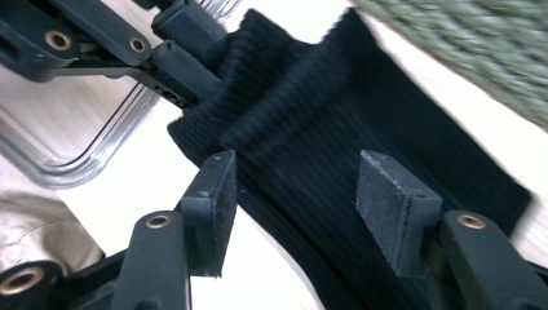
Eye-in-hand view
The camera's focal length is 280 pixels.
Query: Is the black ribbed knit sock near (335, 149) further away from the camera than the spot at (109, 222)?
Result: No.
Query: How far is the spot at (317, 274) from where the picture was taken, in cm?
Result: Around 12.0cm.
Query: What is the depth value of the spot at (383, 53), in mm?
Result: Around 134mm.
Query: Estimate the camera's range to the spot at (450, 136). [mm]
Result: Around 124mm.
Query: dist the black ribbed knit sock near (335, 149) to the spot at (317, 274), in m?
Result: Around 0.054m.
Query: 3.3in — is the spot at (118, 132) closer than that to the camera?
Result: No.
